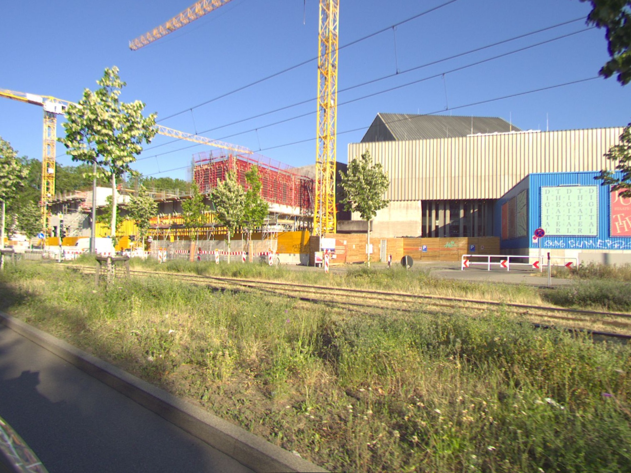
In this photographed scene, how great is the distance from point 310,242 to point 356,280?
1789 cm

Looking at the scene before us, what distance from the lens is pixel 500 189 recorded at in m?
54.5

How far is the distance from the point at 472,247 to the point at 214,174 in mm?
30325

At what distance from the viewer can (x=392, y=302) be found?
37.0 feet

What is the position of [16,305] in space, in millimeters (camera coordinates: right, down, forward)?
(-6404, 1439, 8403)

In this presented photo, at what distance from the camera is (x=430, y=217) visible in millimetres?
65867

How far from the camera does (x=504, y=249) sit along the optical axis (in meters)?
48.5

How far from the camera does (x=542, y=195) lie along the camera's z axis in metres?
35.4

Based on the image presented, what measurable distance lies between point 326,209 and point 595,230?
1201 inches

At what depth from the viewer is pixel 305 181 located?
60305 mm

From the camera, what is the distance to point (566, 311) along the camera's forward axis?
9.88 metres

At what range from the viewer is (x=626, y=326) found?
26.4 ft

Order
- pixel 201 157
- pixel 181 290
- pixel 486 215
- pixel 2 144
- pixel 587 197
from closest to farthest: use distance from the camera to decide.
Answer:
pixel 181 290
pixel 2 144
pixel 587 197
pixel 201 157
pixel 486 215

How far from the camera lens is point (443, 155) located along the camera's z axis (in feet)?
187

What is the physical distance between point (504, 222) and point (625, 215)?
48.0 ft

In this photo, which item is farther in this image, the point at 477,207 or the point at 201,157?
the point at 477,207

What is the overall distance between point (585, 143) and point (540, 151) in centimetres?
528

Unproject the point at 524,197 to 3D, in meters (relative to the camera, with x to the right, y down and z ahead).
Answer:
(19.81, -3.56, 37.41)

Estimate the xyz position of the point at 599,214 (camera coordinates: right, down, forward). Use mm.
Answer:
(24579, -1884, 34214)

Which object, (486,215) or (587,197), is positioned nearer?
(587,197)

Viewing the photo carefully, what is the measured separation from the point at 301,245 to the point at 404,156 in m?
30.0

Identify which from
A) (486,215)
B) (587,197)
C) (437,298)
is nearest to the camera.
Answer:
(437,298)
